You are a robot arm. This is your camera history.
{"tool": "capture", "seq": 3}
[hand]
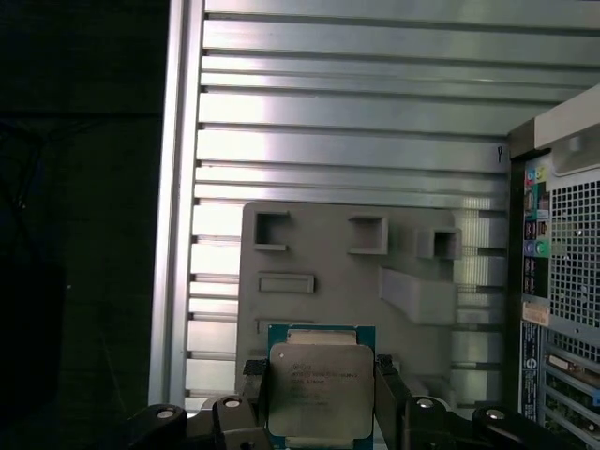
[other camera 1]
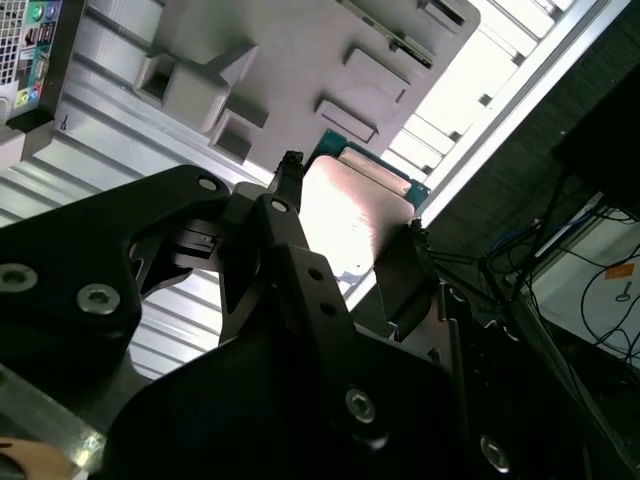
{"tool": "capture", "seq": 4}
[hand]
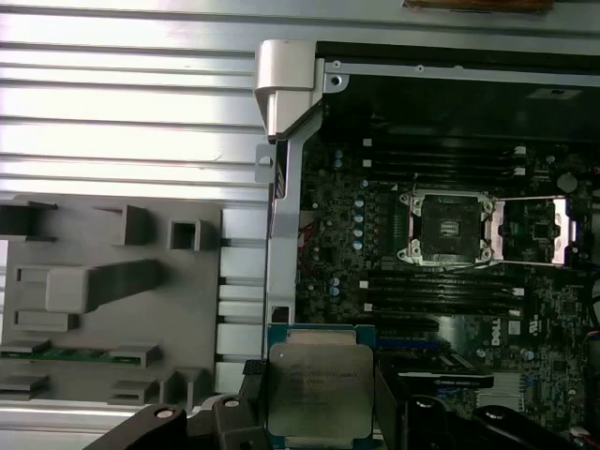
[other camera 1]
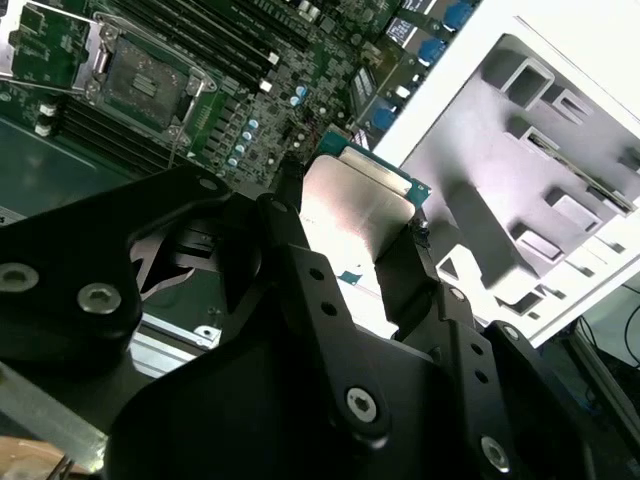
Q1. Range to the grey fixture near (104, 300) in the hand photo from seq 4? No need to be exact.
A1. It's 27 centimetres away.

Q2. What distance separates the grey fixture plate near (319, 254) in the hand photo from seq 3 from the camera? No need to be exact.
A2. Approximately 38 centimetres.

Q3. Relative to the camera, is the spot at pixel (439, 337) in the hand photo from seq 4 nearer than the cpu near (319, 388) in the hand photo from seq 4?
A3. No.

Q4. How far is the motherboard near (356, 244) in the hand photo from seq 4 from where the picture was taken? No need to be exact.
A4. It's about 36 centimetres away.

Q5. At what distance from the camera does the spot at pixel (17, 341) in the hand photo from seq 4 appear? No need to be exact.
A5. It's about 37 centimetres away.

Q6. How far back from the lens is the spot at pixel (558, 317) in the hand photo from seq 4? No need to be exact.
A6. 36 centimetres from the camera.

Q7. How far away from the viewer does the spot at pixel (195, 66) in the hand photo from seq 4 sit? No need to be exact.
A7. Around 39 centimetres.

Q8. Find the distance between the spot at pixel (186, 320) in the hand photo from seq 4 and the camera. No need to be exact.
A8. Somewhere near 38 centimetres.

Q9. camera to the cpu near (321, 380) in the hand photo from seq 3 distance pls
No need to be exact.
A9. About 15 centimetres.

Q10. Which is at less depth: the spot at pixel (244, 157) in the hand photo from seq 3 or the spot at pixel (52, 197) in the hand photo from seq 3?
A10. The nearer one is the spot at pixel (244, 157) in the hand photo from seq 3.

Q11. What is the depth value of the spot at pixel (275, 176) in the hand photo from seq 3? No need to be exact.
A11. It's 39 centimetres away.

